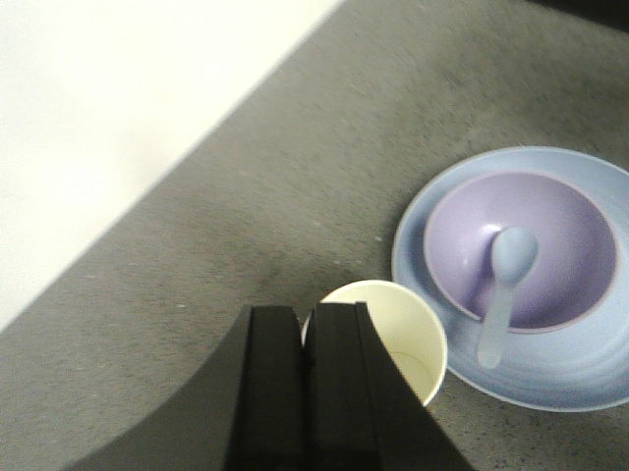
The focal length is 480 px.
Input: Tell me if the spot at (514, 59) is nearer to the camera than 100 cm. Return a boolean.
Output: true
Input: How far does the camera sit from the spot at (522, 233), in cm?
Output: 42.8 cm
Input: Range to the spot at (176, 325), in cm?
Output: 49.5 cm
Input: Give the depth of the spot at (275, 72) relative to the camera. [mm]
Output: 636 mm
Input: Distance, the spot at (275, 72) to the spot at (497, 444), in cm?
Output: 48.4 cm
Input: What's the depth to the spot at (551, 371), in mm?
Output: 371 mm
